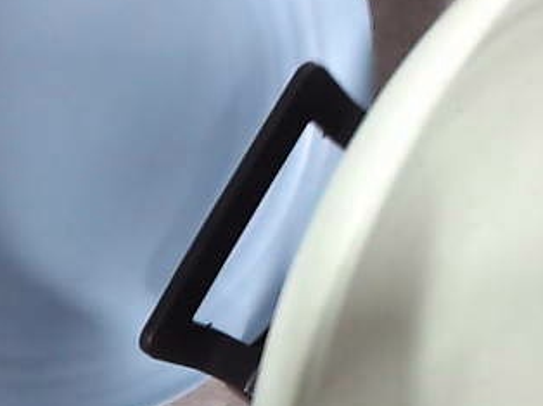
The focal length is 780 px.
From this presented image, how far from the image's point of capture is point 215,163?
0.268 m

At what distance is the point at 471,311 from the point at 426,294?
15 mm

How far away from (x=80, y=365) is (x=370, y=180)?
19.4cm

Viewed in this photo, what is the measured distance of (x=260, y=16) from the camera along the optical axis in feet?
0.846

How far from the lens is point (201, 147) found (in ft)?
0.874

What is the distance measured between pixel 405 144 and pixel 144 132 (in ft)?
0.574

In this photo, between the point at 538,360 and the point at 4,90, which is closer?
the point at 538,360

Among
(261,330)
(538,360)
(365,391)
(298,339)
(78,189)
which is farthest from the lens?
(261,330)

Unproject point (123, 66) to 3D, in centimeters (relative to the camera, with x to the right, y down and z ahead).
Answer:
(-4.6, -4.3, 24.7)

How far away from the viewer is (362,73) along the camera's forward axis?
26.6 cm

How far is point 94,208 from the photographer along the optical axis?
25.8 cm

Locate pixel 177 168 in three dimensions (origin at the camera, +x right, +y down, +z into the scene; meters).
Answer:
(-0.032, -0.012, 0.266)

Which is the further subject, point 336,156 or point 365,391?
point 336,156

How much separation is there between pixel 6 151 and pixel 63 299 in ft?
0.176

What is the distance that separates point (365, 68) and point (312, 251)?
0.184 metres

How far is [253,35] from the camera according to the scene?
26.0cm

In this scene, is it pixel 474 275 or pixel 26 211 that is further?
pixel 26 211

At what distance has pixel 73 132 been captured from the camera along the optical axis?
0.247m

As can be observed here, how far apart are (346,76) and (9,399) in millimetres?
151

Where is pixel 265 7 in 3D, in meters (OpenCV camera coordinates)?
(-0.002, -0.063, 0.257)

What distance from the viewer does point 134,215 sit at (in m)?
0.264

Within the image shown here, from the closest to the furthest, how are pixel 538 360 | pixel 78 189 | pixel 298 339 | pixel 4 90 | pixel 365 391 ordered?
pixel 298 339 → pixel 365 391 → pixel 538 360 → pixel 4 90 → pixel 78 189

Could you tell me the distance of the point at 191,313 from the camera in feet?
0.807
